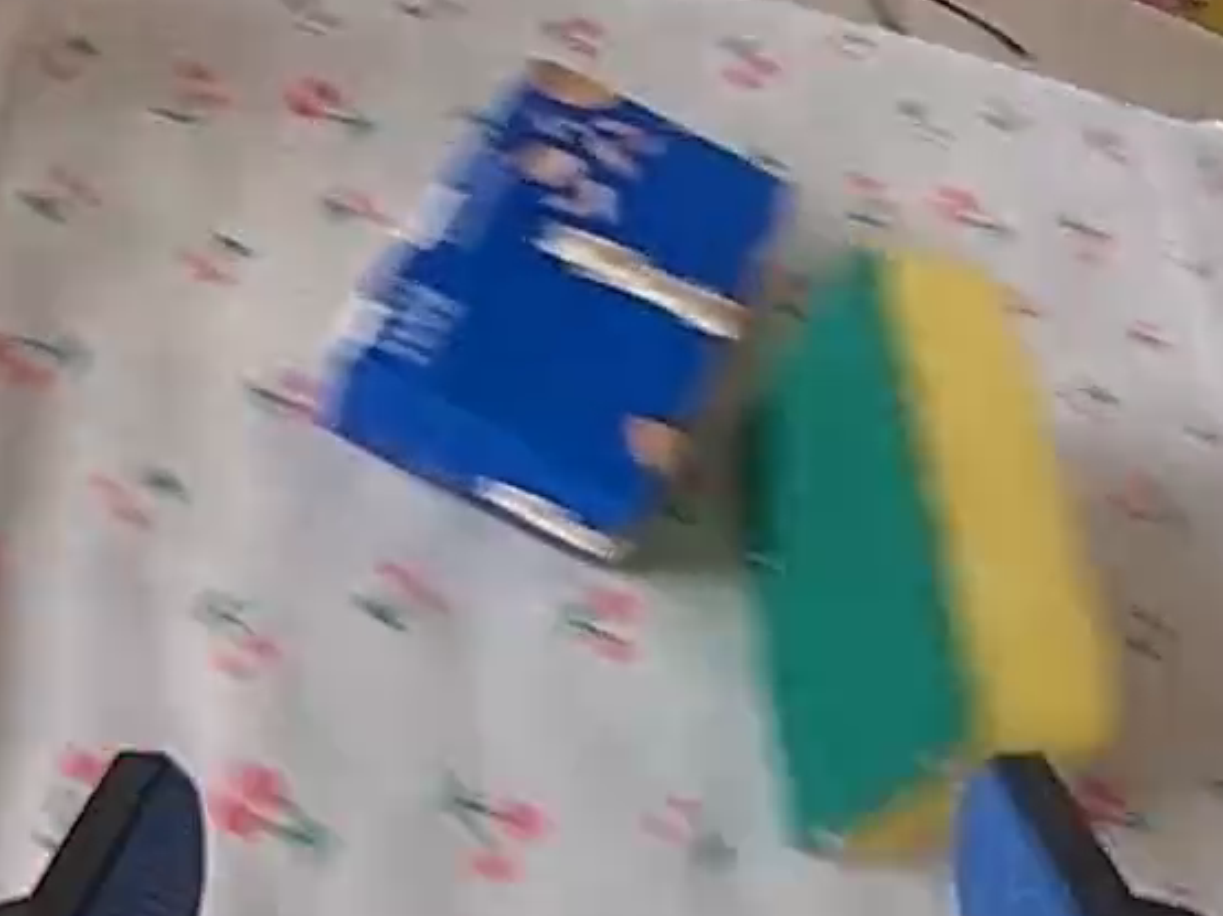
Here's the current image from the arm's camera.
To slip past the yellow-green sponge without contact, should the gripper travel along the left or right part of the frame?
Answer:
left
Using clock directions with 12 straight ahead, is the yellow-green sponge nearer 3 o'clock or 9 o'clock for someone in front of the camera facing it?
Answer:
9 o'clock
